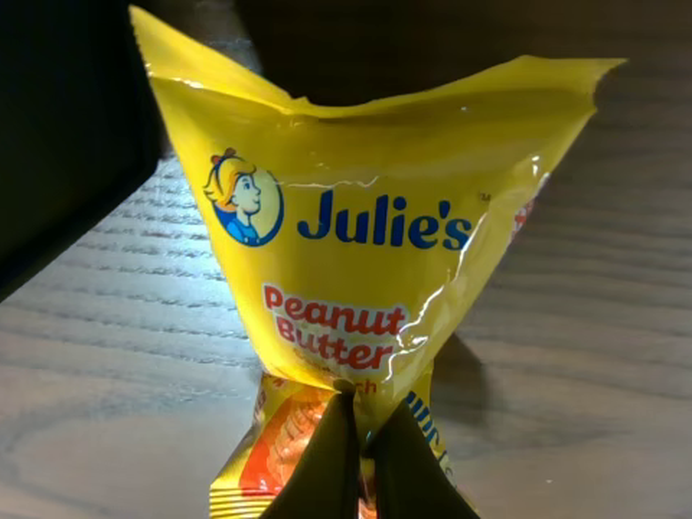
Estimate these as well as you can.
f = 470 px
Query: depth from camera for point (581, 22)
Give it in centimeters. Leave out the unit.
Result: 7.8
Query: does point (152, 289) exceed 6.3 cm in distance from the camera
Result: yes
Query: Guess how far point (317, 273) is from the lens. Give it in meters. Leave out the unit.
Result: 0.076
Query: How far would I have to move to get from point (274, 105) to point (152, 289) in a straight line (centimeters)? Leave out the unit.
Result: 6.0
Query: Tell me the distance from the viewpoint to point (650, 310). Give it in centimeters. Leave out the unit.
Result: 10.5
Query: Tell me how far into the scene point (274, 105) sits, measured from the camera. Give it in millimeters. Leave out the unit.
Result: 82
